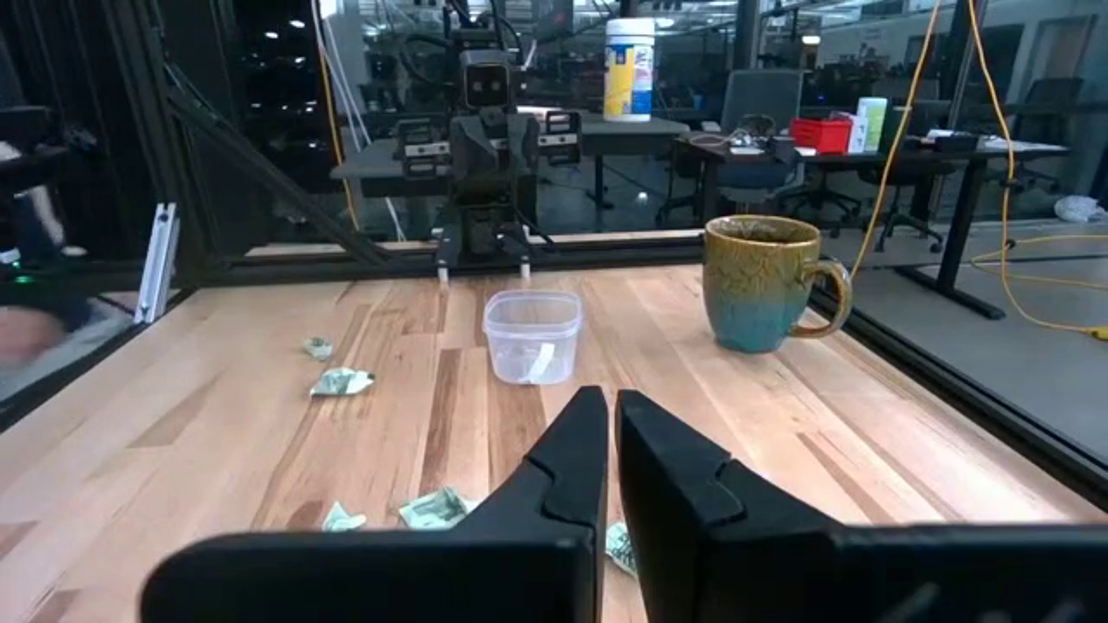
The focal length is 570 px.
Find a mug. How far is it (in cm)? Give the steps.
Position in the image: (764, 265)
Edge pixels: (703, 283), (849, 283)
Apparent span = 849 − 703 = 146 px
True span ≈ 12.1 cm
Distance from the camera = focal length × true span / apparent span = 570 × 12.1 / 146 = 47.2 cm
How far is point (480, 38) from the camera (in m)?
0.600
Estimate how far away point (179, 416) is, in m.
0.432
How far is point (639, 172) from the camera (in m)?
3.804
